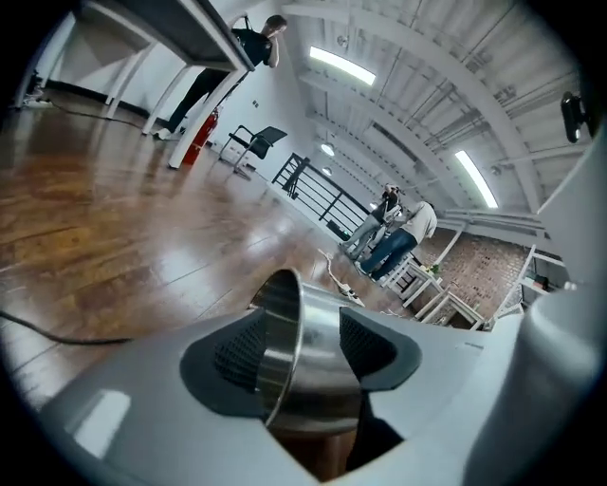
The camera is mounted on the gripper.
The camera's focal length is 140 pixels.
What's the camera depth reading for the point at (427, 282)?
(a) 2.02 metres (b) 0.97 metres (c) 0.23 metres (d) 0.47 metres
(a)
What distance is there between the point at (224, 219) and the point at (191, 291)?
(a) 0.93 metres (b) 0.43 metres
(b)
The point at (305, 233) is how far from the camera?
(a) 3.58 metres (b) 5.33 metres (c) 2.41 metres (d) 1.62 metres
(d)
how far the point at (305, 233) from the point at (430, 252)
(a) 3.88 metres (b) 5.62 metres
(a)
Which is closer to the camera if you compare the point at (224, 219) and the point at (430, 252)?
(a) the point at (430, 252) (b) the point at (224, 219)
(b)
